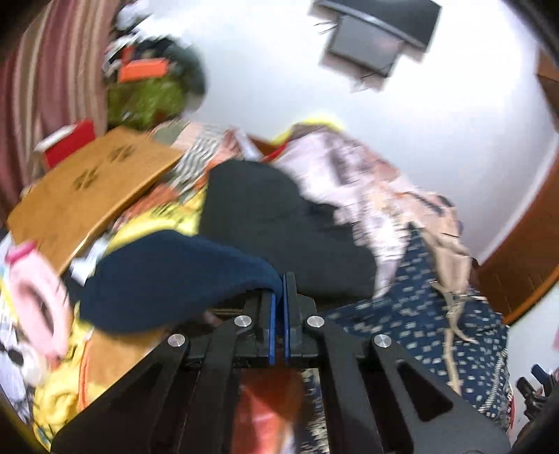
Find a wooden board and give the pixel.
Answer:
(87,192)

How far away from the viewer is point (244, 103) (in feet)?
4.093

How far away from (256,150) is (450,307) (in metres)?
0.779

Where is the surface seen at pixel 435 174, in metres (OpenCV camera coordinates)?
(1.129, -0.376, 1.239)

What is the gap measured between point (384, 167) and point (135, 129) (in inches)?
52.36

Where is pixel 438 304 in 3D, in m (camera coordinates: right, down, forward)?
(0.270, 0.135, 0.275)

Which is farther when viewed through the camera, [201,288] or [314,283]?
[314,283]

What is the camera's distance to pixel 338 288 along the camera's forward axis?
26.3 cm

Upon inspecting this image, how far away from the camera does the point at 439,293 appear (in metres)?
0.285

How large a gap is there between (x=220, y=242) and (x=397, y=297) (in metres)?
0.274

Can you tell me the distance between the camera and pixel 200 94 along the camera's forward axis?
3.990 ft

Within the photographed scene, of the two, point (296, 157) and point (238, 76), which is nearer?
point (296, 157)

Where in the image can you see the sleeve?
(168, 275)

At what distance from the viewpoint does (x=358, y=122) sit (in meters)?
1.180

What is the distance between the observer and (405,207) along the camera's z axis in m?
0.580

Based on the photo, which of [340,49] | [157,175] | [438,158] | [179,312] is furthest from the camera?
[438,158]

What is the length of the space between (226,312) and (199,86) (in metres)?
1.475

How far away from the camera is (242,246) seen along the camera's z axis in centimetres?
26.0

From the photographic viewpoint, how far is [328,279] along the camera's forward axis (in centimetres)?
26.5
